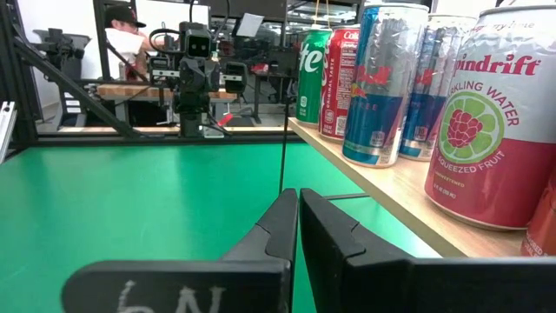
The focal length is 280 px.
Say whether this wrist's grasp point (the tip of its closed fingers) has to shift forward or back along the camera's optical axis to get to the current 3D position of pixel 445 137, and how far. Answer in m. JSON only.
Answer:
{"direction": "forward", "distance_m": 0.072}

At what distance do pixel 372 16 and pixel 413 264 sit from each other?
0.831ft

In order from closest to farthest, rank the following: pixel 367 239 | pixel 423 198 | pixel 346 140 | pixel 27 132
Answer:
pixel 367 239, pixel 423 198, pixel 346 140, pixel 27 132

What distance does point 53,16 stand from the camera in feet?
9.371

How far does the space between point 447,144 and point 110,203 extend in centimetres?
50.3

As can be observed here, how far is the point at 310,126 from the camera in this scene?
15.09 inches

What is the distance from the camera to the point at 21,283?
1.014 feet

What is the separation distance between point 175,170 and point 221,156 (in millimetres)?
142

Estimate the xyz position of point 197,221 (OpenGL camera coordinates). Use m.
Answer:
(-0.124, -0.106, -0.445)

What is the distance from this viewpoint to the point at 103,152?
707 mm

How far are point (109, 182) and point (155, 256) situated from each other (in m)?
0.275

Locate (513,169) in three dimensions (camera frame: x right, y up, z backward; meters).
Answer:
(0.128, -0.008, -0.149)

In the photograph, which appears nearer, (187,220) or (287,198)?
(287,198)

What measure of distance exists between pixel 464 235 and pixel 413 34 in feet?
0.531

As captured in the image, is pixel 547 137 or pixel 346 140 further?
pixel 346 140

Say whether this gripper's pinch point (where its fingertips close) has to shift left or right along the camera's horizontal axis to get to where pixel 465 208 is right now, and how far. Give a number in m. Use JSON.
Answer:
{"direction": "right", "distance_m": 0.104}

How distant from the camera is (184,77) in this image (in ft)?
2.131

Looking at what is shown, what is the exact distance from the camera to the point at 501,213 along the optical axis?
157mm

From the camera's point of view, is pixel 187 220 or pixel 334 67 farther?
pixel 187 220

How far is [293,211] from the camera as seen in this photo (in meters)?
0.083

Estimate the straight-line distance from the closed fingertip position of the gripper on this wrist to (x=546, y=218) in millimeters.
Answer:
120

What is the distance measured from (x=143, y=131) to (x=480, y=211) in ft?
2.744

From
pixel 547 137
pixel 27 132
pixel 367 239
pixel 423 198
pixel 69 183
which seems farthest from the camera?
pixel 27 132

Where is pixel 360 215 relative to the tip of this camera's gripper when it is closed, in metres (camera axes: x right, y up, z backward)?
(0.136, -0.086, -0.376)

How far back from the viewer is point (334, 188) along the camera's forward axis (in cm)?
59.7

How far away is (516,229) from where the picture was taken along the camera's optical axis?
0.168 m

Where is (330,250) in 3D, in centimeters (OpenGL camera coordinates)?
(1.3, -2.3, -6.7)
